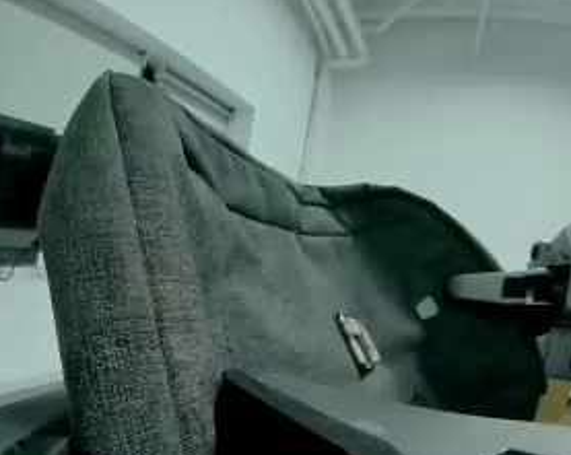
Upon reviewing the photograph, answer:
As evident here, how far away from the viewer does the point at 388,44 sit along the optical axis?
2953mm

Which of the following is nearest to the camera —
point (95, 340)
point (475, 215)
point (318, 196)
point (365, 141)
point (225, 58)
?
point (95, 340)

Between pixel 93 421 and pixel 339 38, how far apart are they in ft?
10.240

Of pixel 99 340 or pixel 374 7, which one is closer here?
pixel 99 340

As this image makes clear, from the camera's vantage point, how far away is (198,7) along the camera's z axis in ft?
4.426

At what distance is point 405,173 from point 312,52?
4.585 feet

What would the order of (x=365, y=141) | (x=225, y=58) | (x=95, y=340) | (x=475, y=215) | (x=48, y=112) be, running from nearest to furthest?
(x=95, y=340) → (x=48, y=112) → (x=225, y=58) → (x=475, y=215) → (x=365, y=141)

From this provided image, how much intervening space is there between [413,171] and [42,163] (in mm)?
2841

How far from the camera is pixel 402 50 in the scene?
2901mm

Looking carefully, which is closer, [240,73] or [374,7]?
[240,73]

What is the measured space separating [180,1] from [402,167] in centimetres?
229.8

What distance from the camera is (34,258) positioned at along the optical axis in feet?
2.654

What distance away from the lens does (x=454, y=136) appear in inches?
107.20

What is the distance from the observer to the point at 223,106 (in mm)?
1945

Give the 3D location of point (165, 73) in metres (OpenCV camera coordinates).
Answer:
(-0.583, -0.819, 1.434)

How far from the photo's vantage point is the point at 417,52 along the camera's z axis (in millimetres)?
2855

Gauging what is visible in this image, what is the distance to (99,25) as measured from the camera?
98.7 cm

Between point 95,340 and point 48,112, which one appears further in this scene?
point 48,112

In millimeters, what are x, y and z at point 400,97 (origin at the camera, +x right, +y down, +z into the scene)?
(1126, -1191, 2898)

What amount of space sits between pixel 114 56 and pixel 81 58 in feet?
0.568

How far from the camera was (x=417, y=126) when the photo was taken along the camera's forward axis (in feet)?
9.316

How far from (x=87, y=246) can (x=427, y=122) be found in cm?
319.6

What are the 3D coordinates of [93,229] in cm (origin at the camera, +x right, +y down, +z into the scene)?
(-5.2, 0.1, 7.5)
